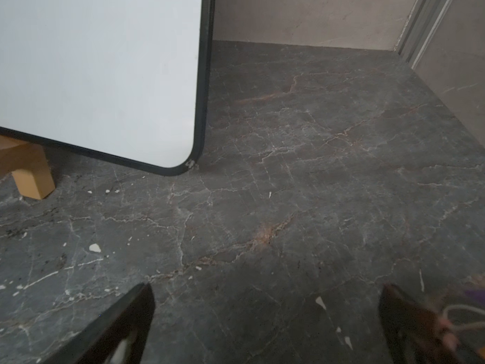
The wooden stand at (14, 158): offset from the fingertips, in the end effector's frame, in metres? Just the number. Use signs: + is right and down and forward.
-0.169, -0.021, 0.073
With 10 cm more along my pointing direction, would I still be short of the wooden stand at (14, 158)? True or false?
false
